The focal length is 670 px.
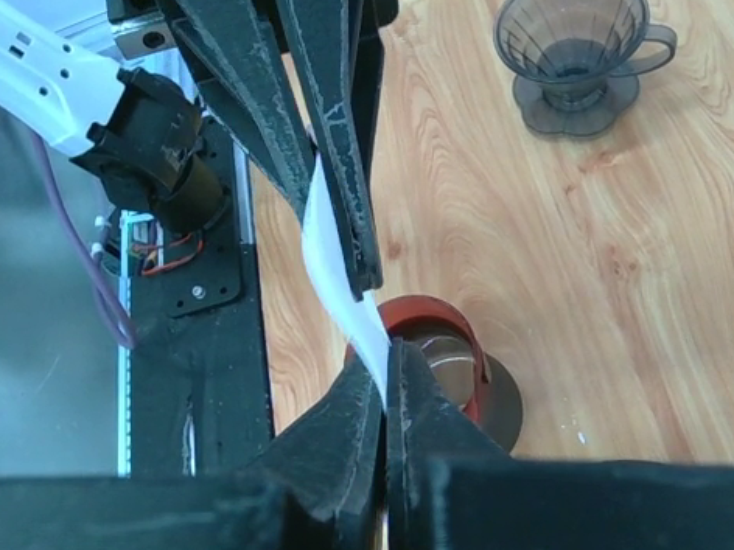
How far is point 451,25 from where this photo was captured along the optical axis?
603 mm

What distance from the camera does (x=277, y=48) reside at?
0.445 ft

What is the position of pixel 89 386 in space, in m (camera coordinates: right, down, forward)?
(-0.230, 0.093, 0.560)

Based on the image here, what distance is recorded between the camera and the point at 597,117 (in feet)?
1.668

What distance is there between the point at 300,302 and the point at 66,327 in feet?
0.729

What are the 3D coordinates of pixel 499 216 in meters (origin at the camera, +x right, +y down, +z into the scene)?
(0.102, -0.045, 0.510)

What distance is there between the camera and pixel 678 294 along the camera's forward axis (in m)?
0.444

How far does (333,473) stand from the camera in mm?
77

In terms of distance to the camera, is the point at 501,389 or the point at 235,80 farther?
the point at 501,389

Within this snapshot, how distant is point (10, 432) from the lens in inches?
22.24

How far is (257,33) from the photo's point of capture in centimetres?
13.2

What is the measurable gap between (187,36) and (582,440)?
360mm

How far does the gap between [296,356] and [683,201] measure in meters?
0.307

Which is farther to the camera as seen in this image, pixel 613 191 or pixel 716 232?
pixel 613 191

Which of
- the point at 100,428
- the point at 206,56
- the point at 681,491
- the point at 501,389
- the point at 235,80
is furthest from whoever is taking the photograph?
the point at 100,428

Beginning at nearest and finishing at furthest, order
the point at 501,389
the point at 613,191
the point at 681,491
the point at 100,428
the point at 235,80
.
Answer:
the point at 681,491
the point at 235,80
the point at 501,389
the point at 613,191
the point at 100,428

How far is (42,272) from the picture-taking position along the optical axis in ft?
2.065

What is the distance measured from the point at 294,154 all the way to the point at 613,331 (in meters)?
0.365

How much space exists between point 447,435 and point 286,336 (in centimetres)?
44.1

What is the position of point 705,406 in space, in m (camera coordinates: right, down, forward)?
(0.213, 0.083, 0.411)

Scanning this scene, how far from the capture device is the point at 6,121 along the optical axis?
73.5 cm

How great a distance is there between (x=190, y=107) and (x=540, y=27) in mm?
272
